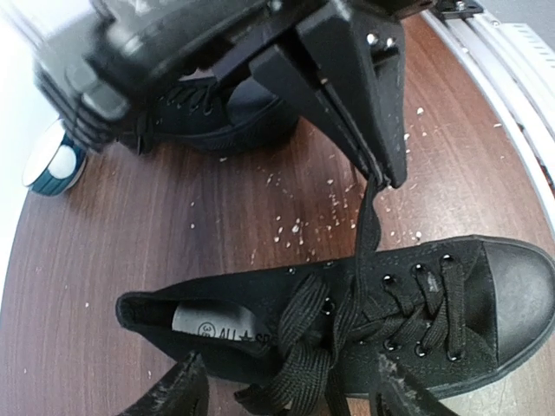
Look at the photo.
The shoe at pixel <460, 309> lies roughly 8.3 centimetres from the fingertips.
